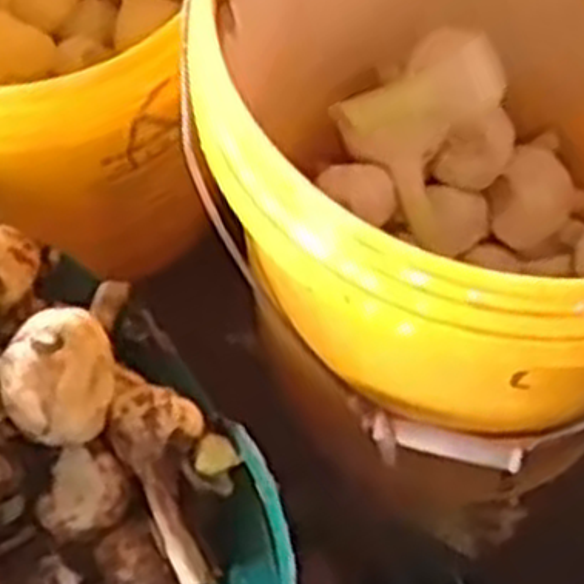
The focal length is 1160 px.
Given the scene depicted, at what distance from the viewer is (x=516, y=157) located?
29.58 inches

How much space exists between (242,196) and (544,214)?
1.010ft

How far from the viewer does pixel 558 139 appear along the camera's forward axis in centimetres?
78.1

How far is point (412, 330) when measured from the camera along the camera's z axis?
1.579ft

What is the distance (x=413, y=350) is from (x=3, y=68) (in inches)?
17.39

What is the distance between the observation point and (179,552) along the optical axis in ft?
1.864

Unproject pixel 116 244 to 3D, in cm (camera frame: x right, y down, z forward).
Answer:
(-11.3, -3.1, 75.4)

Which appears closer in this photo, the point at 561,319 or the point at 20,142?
the point at 561,319

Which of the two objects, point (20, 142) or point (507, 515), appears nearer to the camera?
point (20, 142)

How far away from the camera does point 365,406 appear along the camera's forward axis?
0.616 m

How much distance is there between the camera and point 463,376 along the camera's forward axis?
20.67 inches

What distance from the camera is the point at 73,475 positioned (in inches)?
22.86

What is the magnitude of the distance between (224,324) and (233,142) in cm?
35.5

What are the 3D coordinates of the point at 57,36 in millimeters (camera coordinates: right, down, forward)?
(-173, -189, 871)

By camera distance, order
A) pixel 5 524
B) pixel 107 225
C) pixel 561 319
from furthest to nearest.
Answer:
pixel 107 225
pixel 5 524
pixel 561 319

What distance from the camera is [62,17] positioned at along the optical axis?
34.19 inches

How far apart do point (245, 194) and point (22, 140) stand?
18.4 centimetres

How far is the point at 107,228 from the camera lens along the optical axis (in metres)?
0.742

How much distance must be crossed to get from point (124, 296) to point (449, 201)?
251 millimetres

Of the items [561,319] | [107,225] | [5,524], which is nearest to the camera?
[561,319]

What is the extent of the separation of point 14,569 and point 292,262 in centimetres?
23.6

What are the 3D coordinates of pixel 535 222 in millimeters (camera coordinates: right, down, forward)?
(159, -45, 757)
